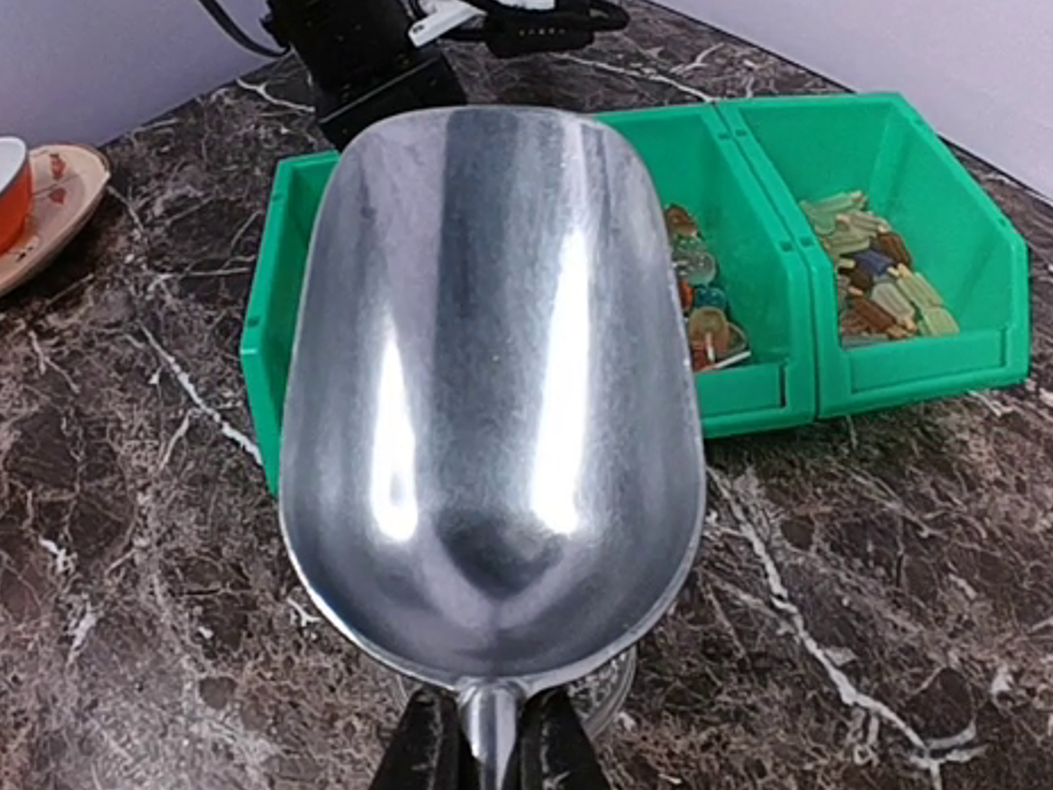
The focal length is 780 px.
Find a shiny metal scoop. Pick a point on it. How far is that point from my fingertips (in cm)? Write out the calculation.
Where the fingertips would meet: at (487, 720), depth ≈ 9.4 cm
Shiny metal scoop: at (493, 461), depth ≈ 10.5 cm
Forward = object depth − fingertip depth = 10.5 − 9.4 = 1.1 cm
Right of the fingertips ≈ 0.1 cm
Down from the fingertips ≈ -3.3 cm
Distance = √(forward² + right² + down²) = √(1.1² + 0.1² + (-3.3)²) = 3.5 cm
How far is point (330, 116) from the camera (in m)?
0.344
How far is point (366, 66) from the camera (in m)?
0.339
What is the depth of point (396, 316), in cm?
11.7
